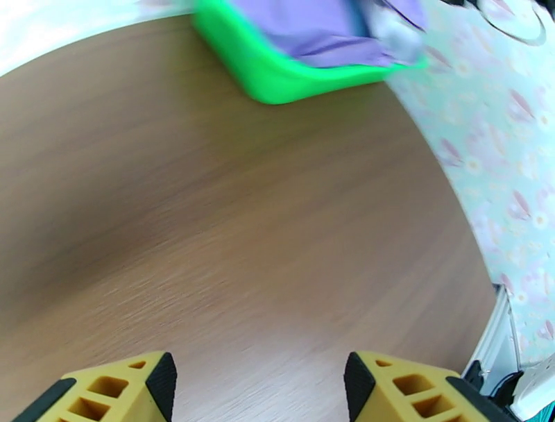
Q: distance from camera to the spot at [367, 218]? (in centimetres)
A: 33.4 cm
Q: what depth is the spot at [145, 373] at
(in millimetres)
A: 69 mm
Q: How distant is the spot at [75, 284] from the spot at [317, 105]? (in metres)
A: 0.350 m
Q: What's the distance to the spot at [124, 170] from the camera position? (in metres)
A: 0.245 m
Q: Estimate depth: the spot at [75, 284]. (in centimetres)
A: 20.0 cm
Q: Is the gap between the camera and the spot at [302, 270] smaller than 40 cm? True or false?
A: true
